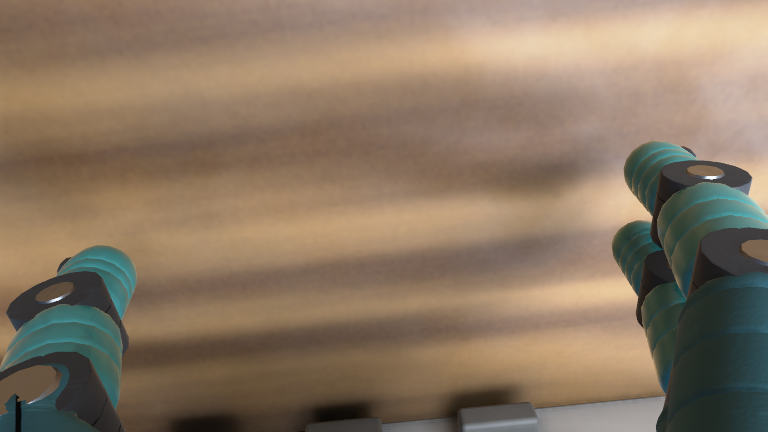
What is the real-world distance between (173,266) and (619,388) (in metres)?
0.19

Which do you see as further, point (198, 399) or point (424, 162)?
point (198, 399)

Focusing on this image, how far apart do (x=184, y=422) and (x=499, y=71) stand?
18.5cm

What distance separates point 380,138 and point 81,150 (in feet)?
0.30

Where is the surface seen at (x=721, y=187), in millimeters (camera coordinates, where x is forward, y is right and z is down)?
(90, 65, -5)

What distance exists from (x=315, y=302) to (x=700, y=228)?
0.13 metres

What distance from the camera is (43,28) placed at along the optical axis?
0.13 metres

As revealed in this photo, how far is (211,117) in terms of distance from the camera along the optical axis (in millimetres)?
143

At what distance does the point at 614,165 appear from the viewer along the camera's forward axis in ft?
0.52

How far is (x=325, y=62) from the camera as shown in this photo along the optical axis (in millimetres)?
138

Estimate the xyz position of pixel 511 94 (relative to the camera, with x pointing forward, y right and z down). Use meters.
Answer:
(0.145, 0.039, -0.038)

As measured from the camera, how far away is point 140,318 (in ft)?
0.57

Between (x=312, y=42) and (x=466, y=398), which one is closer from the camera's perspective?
(x=312, y=42)

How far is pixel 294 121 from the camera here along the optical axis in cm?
14.5

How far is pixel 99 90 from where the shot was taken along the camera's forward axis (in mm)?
138

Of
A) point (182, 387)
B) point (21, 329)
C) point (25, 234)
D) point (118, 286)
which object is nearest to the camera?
point (21, 329)

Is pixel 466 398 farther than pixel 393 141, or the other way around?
pixel 466 398

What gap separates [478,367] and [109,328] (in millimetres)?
141

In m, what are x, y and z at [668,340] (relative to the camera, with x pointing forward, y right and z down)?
(0.092, 0.056, 0.024)

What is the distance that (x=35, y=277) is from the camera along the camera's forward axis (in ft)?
0.54

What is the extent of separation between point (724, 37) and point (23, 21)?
0.661ft

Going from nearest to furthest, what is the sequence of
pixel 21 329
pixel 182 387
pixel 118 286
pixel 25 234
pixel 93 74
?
pixel 21 329, pixel 118 286, pixel 93 74, pixel 25 234, pixel 182 387

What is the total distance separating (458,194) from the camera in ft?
0.52
